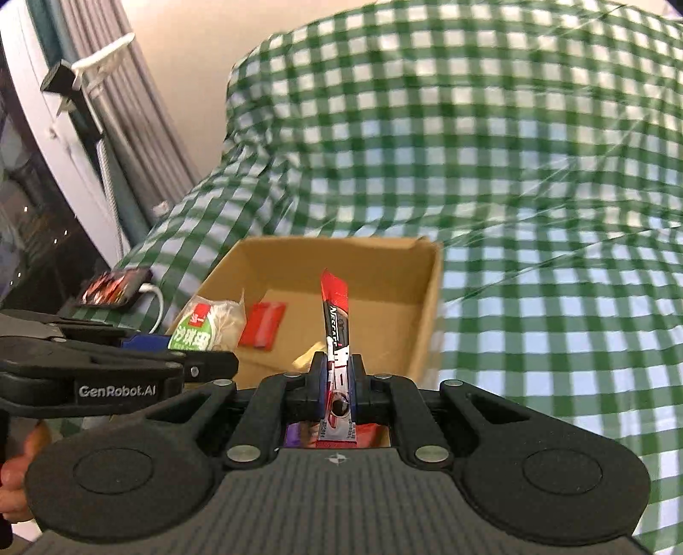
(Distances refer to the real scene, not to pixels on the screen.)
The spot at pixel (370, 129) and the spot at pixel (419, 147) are 10.2 cm apart.
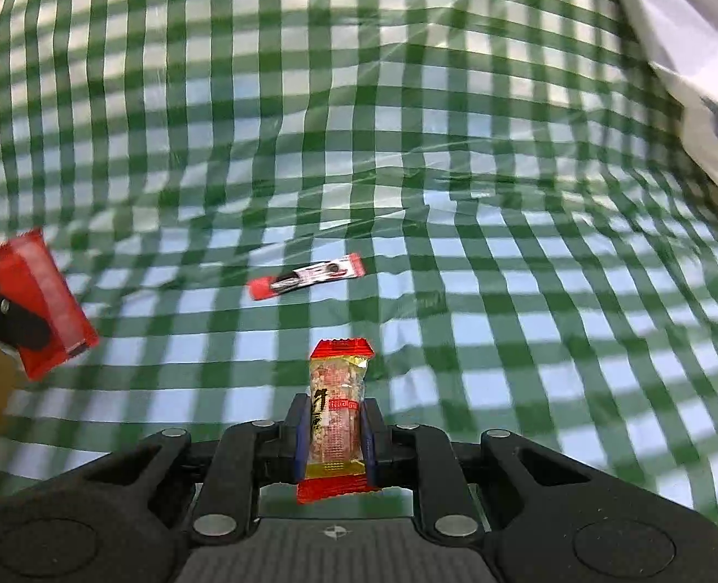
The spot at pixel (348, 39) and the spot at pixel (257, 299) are 33.7 cm apart.
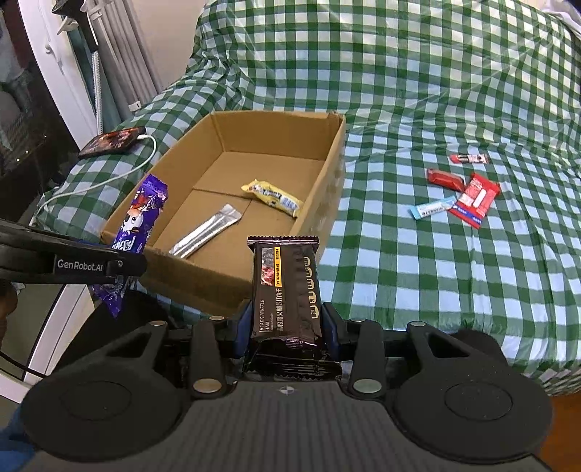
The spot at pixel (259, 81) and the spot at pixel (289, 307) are 75.0 cm apart.
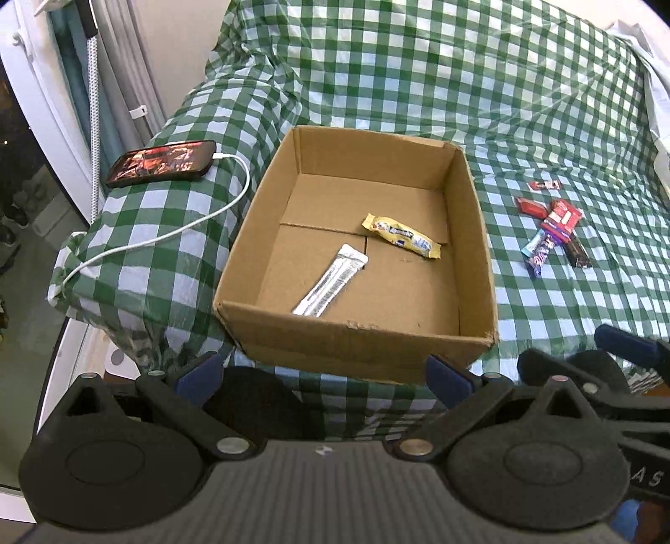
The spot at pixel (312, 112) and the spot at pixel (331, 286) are 48.2 cm apart.
